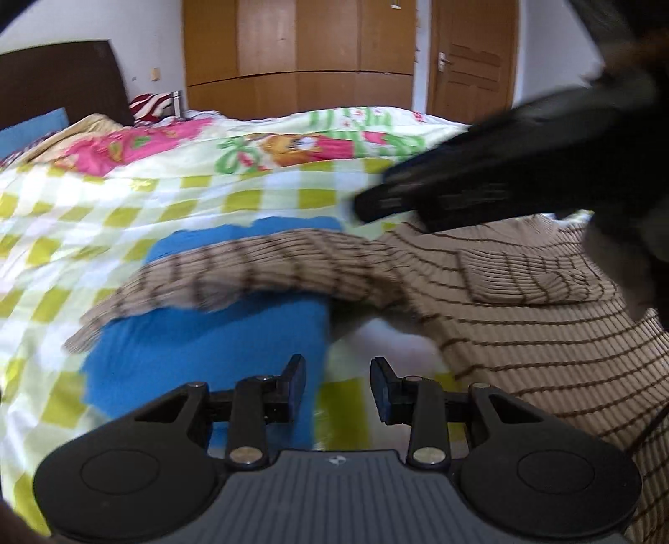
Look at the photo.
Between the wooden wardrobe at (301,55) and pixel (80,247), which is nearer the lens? pixel (80,247)
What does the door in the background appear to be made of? The door appears to be made of wood.
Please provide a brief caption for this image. Striped garment laid out before a gripper
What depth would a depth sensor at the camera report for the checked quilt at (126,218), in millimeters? roughly 423 millimeters
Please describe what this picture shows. The picture shows a striped long-sleeved garment spread on a bed with checked bedding, with black gripper jaws in the foreground and another dark device at the upper right.
